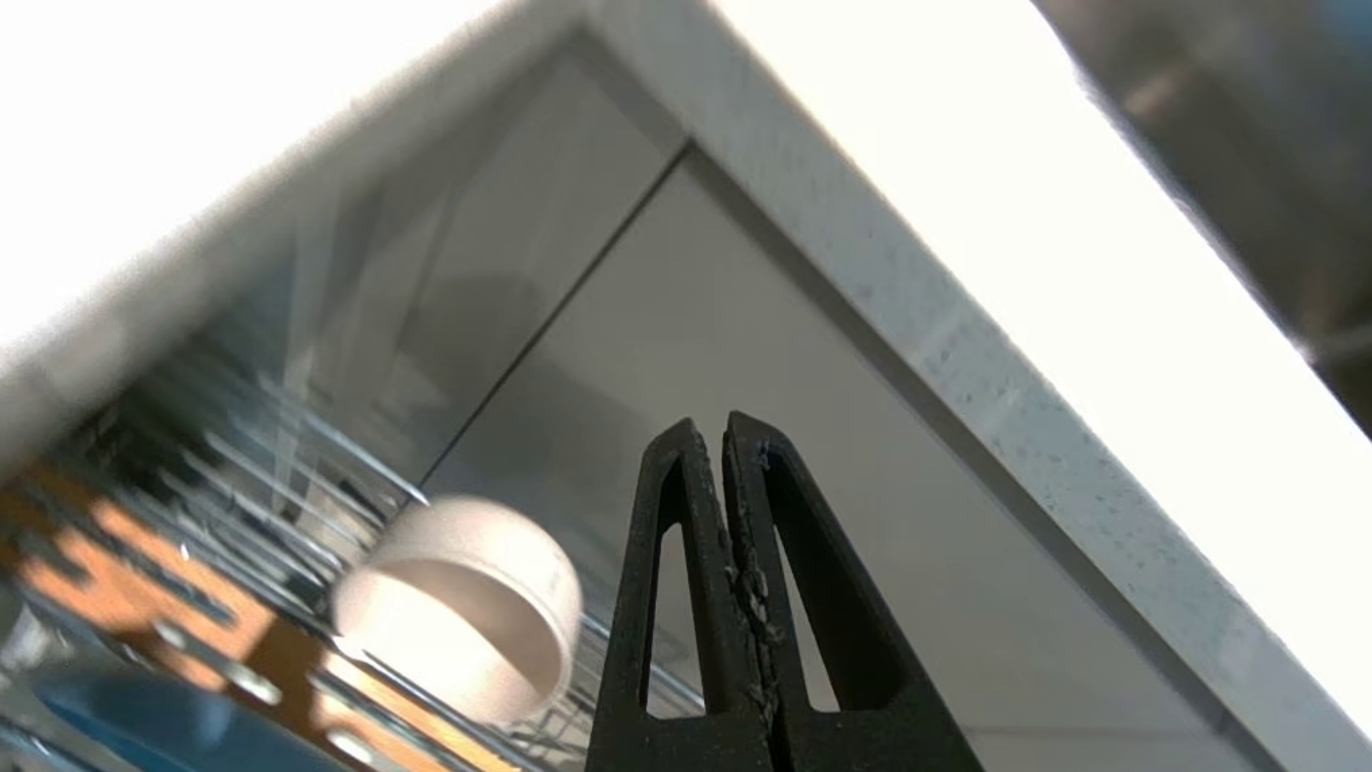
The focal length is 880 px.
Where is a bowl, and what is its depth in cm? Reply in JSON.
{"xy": [458, 615], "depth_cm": 43.9}
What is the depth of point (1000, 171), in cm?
26.8
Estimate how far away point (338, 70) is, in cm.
19.3
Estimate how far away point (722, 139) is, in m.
0.28
